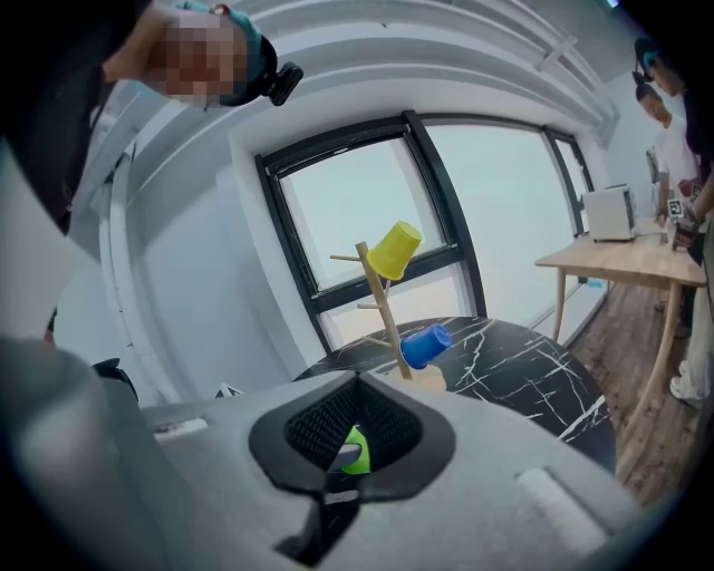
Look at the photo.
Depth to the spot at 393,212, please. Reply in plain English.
The spot at 393,212 has a depth from the camera of 898mm.
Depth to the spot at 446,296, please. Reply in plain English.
The spot at 446,296 has a depth from the camera of 959mm.
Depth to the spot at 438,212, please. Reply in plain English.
The spot at 438,212 has a depth from the camera of 841mm.
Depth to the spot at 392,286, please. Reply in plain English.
The spot at 392,286 has a depth from the camera of 882mm.
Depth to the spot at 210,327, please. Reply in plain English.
The spot at 210,327 has a depth from the camera of 573mm.
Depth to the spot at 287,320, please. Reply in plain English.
The spot at 287,320 has a depth from the camera of 591mm.
